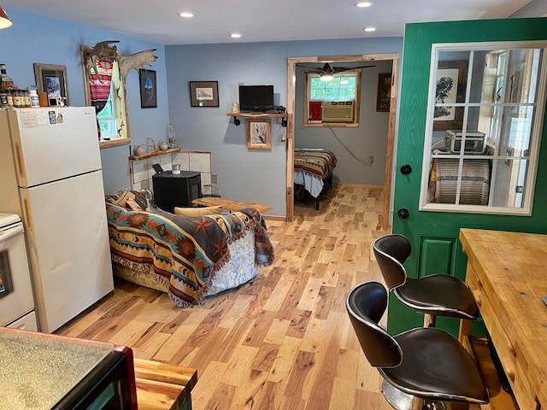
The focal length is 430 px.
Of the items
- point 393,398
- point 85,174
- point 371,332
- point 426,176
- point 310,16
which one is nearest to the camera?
point 371,332

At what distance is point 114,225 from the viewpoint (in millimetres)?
3535

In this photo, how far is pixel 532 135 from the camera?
2342mm

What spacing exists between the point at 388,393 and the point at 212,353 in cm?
116

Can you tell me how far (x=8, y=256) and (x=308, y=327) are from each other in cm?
202

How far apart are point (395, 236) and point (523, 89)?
110cm

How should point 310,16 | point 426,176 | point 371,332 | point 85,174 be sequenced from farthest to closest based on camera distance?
point 310,16 → point 85,174 → point 426,176 → point 371,332

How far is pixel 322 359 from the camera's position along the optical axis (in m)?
2.72

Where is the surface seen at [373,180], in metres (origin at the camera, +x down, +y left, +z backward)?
(-0.46, -1.87, -8.02)

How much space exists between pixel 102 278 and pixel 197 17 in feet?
7.76

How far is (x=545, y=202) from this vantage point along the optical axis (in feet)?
7.82

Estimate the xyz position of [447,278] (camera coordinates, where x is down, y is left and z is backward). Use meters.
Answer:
(0.37, -0.88, -2.17)

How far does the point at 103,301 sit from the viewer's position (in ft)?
11.5

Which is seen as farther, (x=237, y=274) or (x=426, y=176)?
(x=237, y=274)

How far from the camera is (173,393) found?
1.05 meters

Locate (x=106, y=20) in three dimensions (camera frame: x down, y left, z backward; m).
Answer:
(-1.68, 1.52, -3.88)

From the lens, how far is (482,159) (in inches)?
97.3

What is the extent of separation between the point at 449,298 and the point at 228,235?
6.08 ft

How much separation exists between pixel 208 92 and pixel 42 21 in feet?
7.67

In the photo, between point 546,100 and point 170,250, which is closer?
point 546,100

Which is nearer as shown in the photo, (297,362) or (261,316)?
(297,362)

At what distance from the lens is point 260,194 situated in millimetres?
5867

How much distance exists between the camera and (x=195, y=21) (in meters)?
3.96
